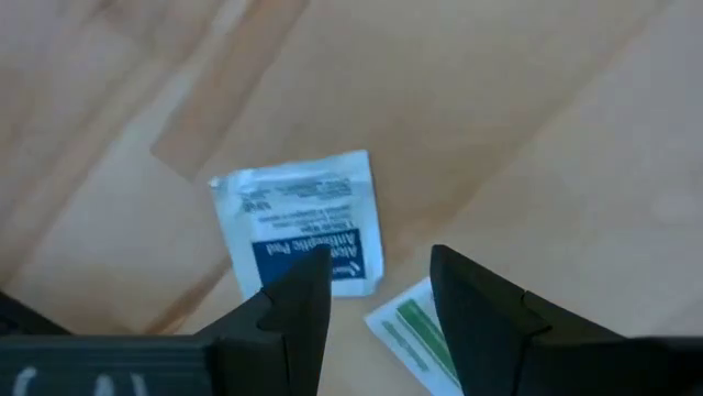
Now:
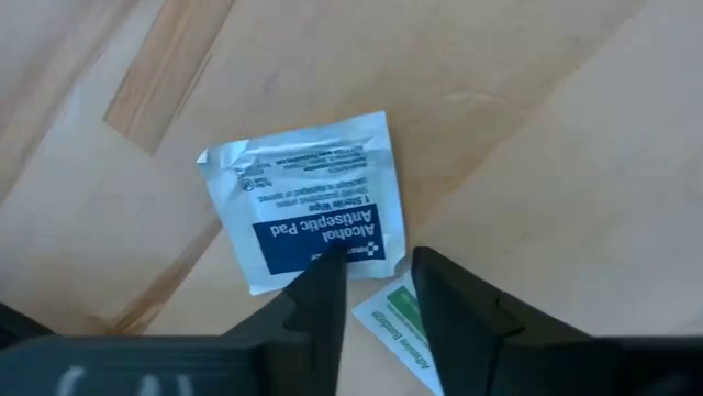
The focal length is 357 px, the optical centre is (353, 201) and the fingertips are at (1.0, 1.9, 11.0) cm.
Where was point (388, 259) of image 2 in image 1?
[368, 279]
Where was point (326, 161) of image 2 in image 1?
[318, 190]
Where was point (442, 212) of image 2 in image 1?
[420, 240]
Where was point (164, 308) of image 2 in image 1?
[188, 320]
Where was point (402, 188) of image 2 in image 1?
[380, 217]
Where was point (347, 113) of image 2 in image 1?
[338, 151]
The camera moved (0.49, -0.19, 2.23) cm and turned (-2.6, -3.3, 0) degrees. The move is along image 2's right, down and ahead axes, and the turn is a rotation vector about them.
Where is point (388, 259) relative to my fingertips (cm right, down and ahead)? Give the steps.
Same point in image 1: (368, 279)
Lens distortion: small
Without the rotation = (368, 279) rotated by (2.6, 3.3, 0) degrees = (388, 262)
Disparity in y = 262 - 259 = 3 px, too small to triangulate
Estimated depth ~ 10.8 cm
Right of the camera = (x - centre x) * depth / focal length = (388 - 353) * 10.8 / 357 = 1.1 cm
Down from the camera = (y - centre y) * depth / focal length = (259 - 201) * 10.8 / 357 = 1.8 cm
Offset = (right, down, depth) - fingertips = (1.1, 1.8, 10.8) - (1.0, 1.9, 11.0) = (0.1, -0.1, -0.2) cm
Between the fingers? yes
